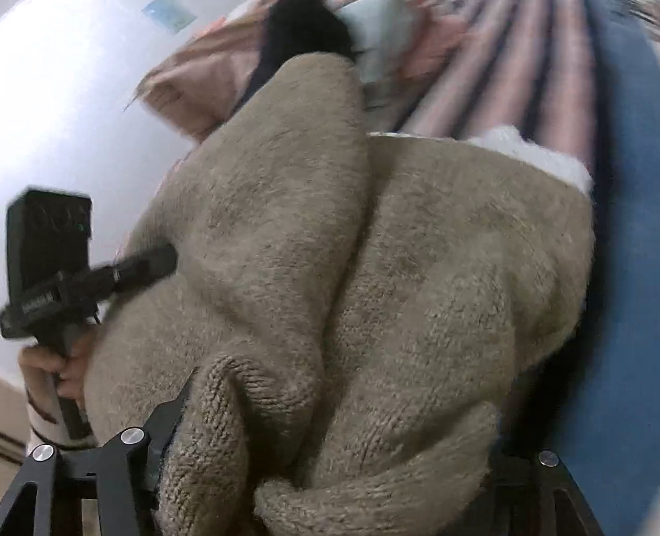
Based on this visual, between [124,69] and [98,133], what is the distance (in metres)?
0.55

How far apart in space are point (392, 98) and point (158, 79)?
52.1 cm

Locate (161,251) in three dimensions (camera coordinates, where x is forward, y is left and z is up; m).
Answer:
(0.153, 0.088, 0.010)

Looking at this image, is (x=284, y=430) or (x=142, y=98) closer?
(x=284, y=430)

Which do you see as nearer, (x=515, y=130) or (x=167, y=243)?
(x=167, y=243)

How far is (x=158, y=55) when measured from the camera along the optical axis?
1.83 m

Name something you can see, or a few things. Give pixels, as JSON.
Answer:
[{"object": "blanket", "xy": [630, 252]}]

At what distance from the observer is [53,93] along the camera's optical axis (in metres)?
1.36

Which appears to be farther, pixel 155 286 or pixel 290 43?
pixel 290 43

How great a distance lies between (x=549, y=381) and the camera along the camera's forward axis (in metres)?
0.11

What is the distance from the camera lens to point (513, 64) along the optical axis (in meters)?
0.24

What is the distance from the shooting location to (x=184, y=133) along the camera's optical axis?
0.66 metres

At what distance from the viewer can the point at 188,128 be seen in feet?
2.12

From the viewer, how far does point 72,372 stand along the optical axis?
15.6 cm

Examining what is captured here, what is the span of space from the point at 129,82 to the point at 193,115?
6.221 feet

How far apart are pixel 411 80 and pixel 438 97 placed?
6.7 centimetres

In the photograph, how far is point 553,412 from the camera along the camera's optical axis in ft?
0.32

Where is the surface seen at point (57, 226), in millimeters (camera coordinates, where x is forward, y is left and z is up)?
(169, 193, 35)
